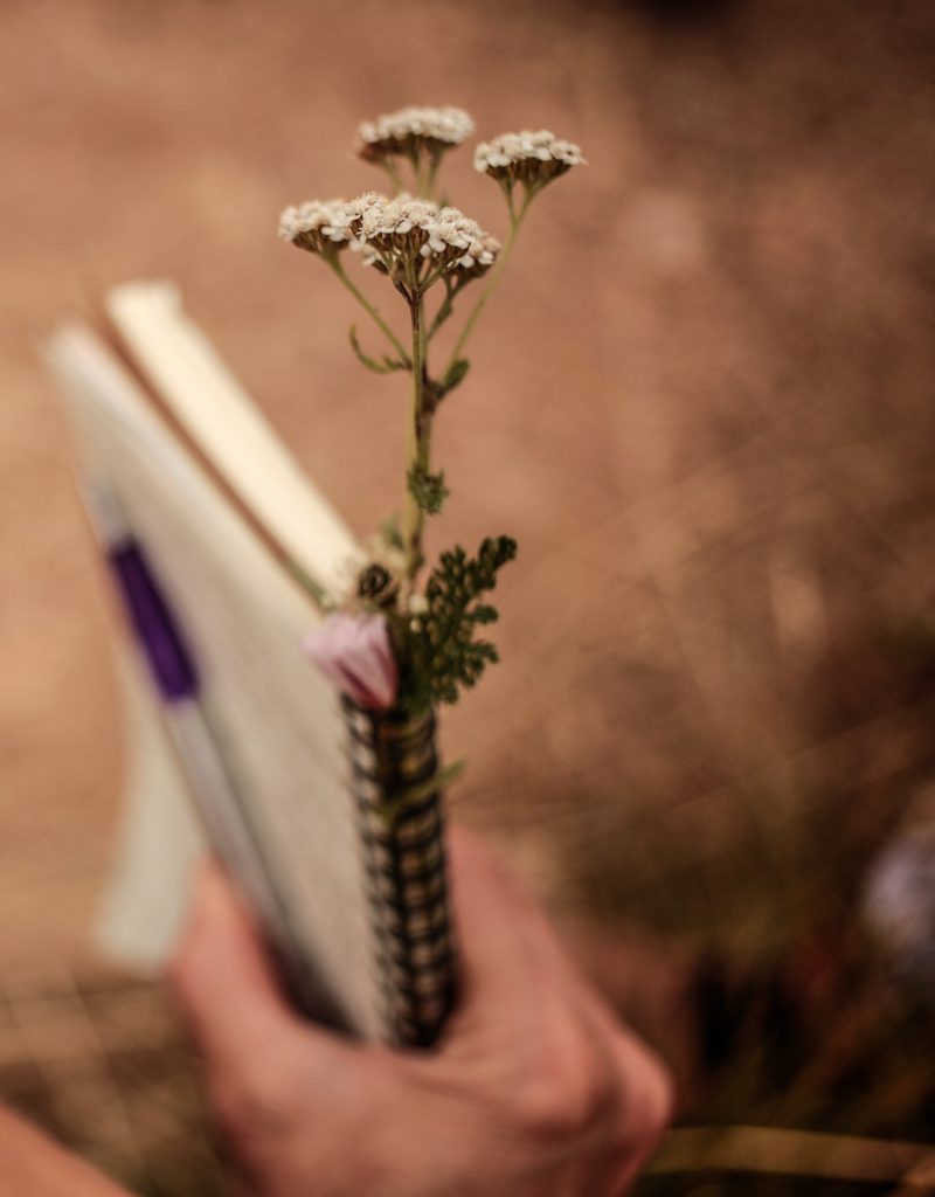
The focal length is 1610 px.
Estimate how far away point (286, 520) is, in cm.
35.0
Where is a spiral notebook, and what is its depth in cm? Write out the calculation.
Pixel: (255, 678)
Edges: (111, 295), (399, 1043)
Apparent size = √((399 − 111)² + (1043 − 295)²) = 802 px
True size ≈ 19.1 cm
Depth = focal length × true size / apparent size = 1610 × 19.1 / 802 = 38.3 cm
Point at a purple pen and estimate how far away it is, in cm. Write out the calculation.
Pixel: (193, 733)
Edges: (92, 484), (317, 1015)
Apparent size = √((317 − 92)² + (1015 − 484)²) = 577 px
True size ≈ 15.4 cm
Depth = focal length × true size / apparent size = 1610 × 15.4 / 577 = 43.0 cm
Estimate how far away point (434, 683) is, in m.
0.28
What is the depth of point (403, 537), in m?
0.29
